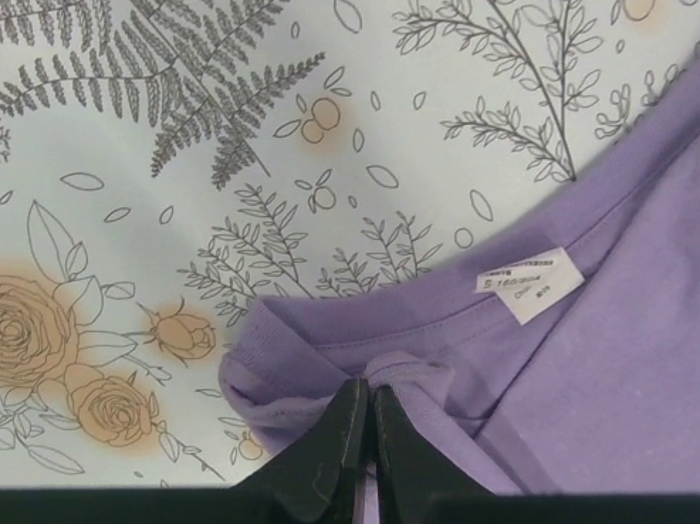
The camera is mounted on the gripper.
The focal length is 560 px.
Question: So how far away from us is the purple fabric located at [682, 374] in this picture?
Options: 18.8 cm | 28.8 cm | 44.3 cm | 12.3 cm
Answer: 18.8 cm

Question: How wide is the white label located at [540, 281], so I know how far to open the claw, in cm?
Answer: 2.4 cm

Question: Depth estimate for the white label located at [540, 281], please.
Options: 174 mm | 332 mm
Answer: 174 mm

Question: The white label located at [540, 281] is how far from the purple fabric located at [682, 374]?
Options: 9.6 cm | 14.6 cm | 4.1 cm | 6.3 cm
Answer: 6.3 cm

